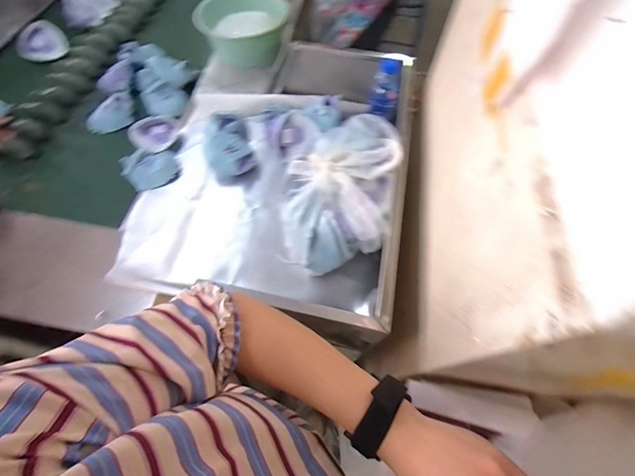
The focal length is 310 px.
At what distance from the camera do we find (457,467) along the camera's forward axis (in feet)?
0.699

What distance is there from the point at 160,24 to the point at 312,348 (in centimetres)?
159.6

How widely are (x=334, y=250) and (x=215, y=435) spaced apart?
44.6cm

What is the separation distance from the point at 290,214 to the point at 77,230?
0.656 metres

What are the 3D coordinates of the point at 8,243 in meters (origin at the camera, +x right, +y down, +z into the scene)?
(-0.794, 0.014, 0.789)

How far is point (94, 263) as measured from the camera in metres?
0.886

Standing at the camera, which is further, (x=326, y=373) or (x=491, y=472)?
(x=326, y=373)

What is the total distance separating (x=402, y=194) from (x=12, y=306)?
3.266 ft

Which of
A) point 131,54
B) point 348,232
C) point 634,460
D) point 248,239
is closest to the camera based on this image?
point 634,460

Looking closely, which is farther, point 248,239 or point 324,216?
point 248,239

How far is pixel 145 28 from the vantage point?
1.264m

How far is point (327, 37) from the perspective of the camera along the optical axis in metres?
1.128

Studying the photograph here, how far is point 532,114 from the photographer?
0.956ft

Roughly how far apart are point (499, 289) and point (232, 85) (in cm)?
113.4

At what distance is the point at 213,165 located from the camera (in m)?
0.835

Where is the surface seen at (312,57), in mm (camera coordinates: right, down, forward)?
(-15, -499, 852)

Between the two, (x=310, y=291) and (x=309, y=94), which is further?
(x=309, y=94)

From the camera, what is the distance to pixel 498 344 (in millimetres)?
286

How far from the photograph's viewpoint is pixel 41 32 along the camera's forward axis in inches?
45.80

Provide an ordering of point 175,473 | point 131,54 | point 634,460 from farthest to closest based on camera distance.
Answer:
point 131,54
point 634,460
point 175,473

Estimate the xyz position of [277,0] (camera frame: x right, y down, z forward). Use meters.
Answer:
(-0.136, -0.801, 1.036)

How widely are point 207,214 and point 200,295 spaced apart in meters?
0.562

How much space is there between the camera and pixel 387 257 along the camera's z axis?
53.1 cm
